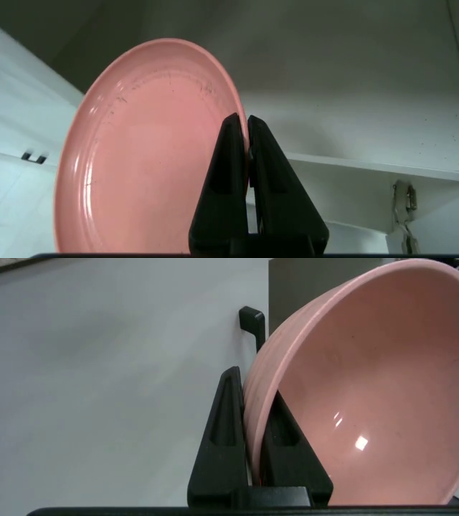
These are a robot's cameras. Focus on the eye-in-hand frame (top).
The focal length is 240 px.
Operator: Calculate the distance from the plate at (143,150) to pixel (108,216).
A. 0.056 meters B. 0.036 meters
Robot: A
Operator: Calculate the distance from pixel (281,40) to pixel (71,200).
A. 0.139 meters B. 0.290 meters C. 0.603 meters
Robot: B
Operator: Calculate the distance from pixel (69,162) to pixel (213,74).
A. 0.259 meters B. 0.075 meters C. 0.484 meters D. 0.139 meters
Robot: D
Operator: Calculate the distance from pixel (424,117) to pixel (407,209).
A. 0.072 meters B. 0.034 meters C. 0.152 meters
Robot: C
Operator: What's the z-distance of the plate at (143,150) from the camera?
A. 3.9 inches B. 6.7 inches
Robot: B
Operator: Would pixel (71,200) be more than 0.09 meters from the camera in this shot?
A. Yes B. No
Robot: A
